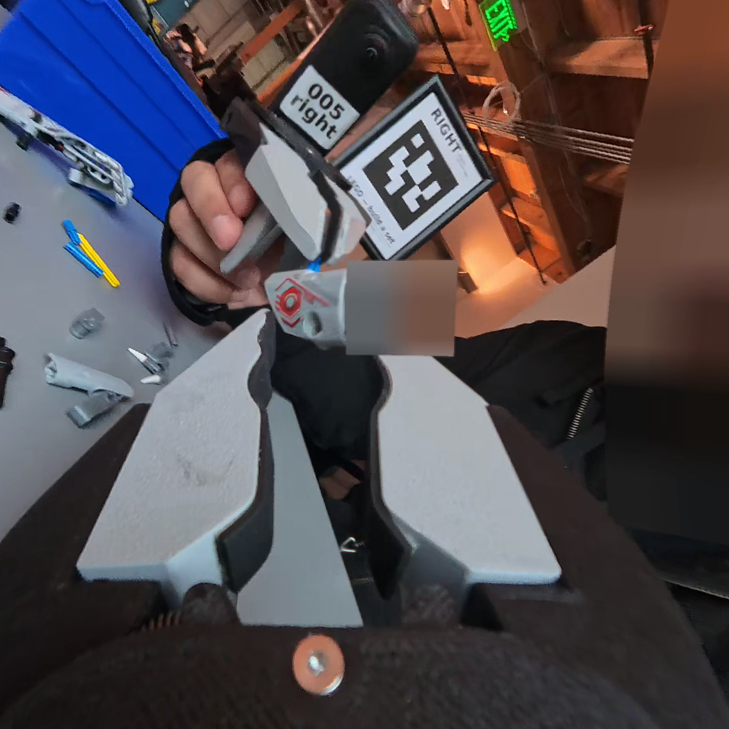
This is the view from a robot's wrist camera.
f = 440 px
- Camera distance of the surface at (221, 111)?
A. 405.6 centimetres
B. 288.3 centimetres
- B
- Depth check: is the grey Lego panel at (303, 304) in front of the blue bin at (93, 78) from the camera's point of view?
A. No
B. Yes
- B
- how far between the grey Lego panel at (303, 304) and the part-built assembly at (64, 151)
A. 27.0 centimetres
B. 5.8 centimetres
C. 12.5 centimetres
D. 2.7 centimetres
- A
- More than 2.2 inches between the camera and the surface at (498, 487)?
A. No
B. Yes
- B
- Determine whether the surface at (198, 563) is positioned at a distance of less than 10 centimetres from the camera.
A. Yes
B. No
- A
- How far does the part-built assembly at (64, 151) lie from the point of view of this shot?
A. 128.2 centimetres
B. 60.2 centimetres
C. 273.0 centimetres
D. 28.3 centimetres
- D
